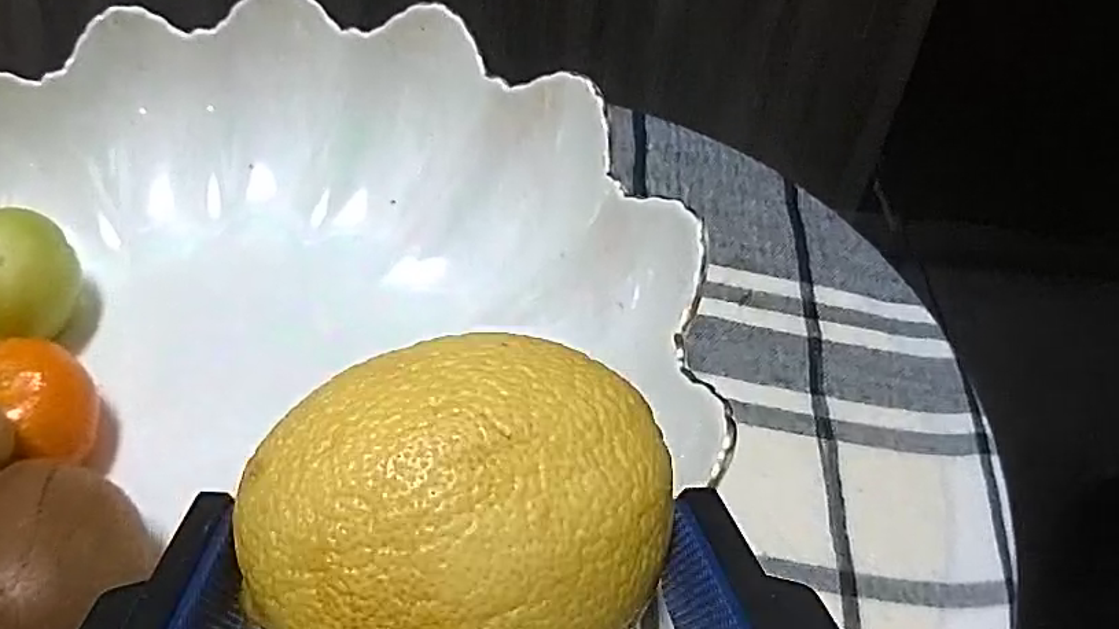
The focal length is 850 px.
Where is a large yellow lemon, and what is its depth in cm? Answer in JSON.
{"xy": [453, 529], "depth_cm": 9.4}
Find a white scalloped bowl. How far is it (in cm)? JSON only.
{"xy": [278, 195], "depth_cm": 30.1}
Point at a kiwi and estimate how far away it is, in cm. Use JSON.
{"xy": [48, 536], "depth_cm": 17.6}
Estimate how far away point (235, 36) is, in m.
0.297
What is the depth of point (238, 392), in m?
0.263
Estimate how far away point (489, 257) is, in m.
0.271
